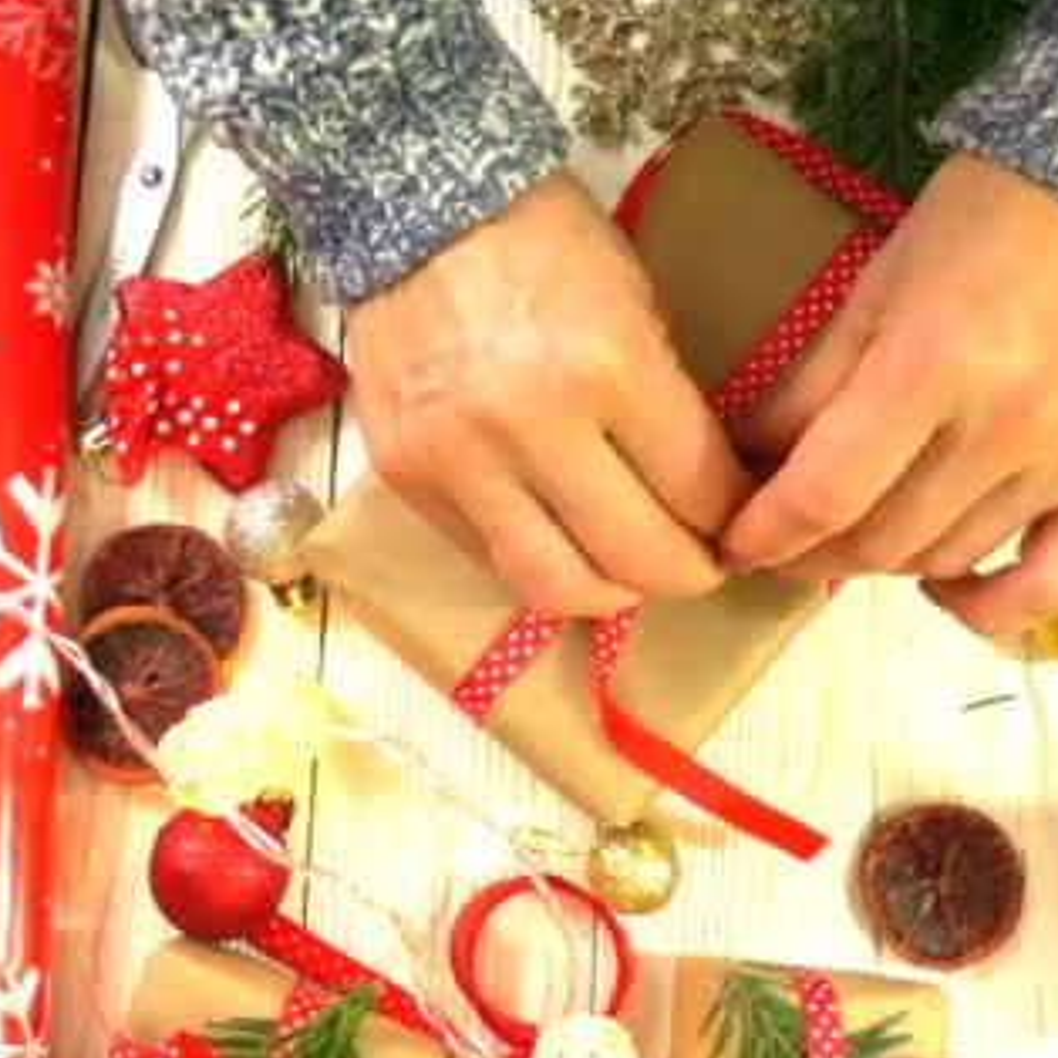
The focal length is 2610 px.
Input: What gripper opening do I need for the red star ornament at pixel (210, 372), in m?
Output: 0.071 metres
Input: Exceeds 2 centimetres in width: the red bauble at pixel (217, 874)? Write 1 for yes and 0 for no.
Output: 1
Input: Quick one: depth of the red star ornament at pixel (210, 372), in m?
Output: 0.843 metres
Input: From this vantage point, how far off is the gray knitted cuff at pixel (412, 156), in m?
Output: 0.651 metres
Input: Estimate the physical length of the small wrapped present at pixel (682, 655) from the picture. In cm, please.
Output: 20.2 centimetres
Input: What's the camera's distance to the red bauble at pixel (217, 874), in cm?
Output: 81.9 centimetres
